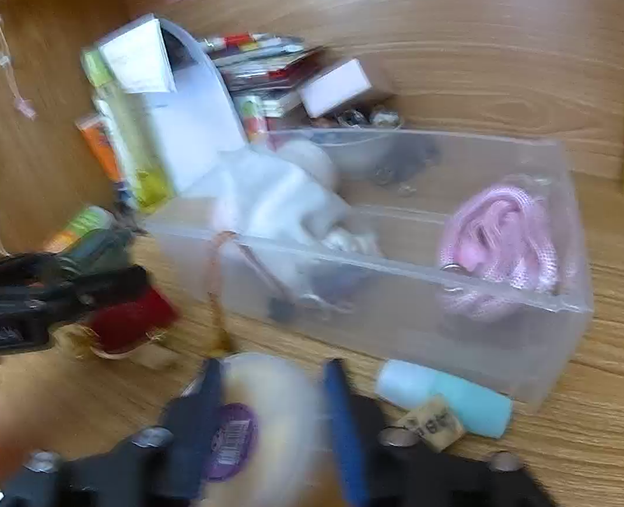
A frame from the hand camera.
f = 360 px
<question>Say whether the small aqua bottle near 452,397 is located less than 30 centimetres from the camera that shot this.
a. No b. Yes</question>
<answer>b. Yes</answer>
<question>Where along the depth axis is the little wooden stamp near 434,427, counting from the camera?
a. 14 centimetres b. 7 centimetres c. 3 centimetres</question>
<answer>a. 14 centimetres</answer>
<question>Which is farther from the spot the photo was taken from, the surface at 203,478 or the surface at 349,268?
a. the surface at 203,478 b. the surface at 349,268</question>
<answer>b. the surface at 349,268</answer>
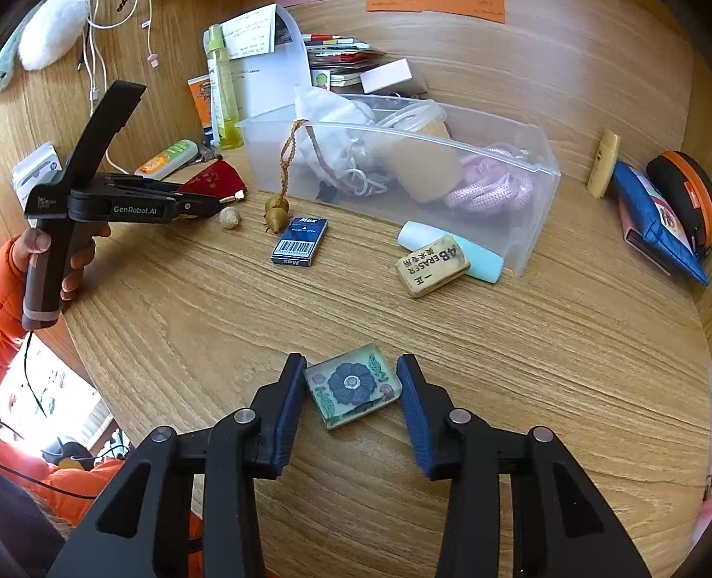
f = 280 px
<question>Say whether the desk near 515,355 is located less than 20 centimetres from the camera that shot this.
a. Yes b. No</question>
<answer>a. Yes</answer>
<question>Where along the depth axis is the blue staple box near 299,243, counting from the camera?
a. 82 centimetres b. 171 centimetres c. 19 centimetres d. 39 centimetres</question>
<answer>c. 19 centimetres</answer>
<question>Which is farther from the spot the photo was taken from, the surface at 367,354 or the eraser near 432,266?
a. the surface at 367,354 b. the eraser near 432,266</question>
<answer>b. the eraser near 432,266</answer>
